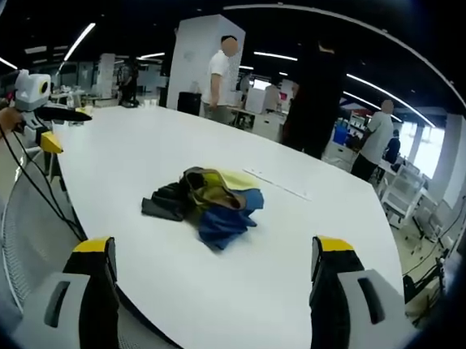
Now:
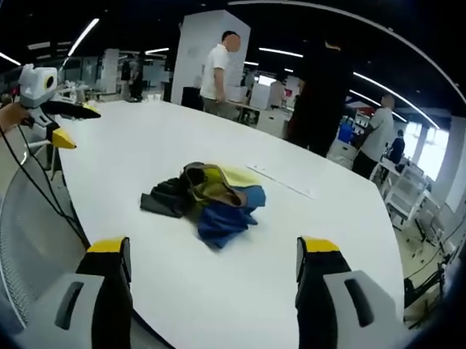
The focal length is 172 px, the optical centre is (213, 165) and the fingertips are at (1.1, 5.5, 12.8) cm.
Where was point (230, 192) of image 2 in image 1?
[230, 195]
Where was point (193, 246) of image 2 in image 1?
[194, 248]
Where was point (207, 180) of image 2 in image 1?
[207, 184]
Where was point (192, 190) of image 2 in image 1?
[193, 194]
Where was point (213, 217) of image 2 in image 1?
[214, 220]
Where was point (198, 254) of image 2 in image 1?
[199, 256]
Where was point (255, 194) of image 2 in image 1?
[253, 197]
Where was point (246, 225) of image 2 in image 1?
[245, 227]
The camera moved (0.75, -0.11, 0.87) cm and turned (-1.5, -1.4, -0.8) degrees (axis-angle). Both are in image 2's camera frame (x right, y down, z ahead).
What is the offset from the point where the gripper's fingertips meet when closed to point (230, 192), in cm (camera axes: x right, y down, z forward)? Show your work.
Same point in image 1: (230, 195)
Lens distortion: small
With the camera's turn undone = (230, 195) rotated by (1.5, 1.4, 0.8) degrees = (234, 191)
Parallax in x = 234 − 230 = 4 px, too small to triangulate
Depth ≈ 35.3 cm
Right of the camera ≈ 3.5 cm
Down from the camera ≈ 5.7 cm
From the fingertips = (right, down, depth) − fingertips = (3.5, 5.7, 35.3) − (1.1, 5.5, 12.8) = (2.4, 0.2, 22.5) cm
Is that point where the fingertips would close? no
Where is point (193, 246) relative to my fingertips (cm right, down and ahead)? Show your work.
Same point in image 1: (194, 248)
Lens distortion: small
With the camera's turn undone = (194, 248) rotated by (1.5, 1.4, 0.8) degrees = (197, 242)
Parallax in x = 197 − 193 = 4 px, too small to triangulate
Depth ≈ 31.0 cm
Right of the camera ≈ -4.0 cm
Down from the camera ≈ 15.9 cm
From the fingertips = (right, down, depth) − fingertips = (-4.0, 15.9, 31.0) − (1.1, 5.5, 12.8) = (-5.1, 10.4, 18.2) cm
Is that point where the fingertips would close? no
